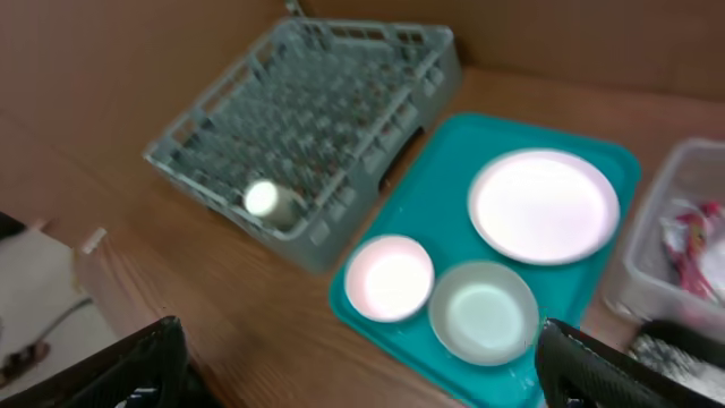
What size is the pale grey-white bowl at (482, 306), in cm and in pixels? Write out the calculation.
Real size ≈ 12.2 cm
Edges: (448, 349), (519, 278)
Size in pixels = sqrt((519 - 448)^2 + (349 - 278)^2) = 100 px
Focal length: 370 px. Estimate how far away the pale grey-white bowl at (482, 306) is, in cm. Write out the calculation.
Distance from the camera = focal length * real size / size in pixels = 370 * 12.2 / 100 = 45.1 cm
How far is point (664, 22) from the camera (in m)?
0.49
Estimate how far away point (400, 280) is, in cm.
50.0
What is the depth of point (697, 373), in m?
0.36
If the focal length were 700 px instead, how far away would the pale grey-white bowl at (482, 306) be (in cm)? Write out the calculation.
Distance from the camera = focal length * real size / size in pixels = 700 * 12.2 / 100 = 85.4 cm
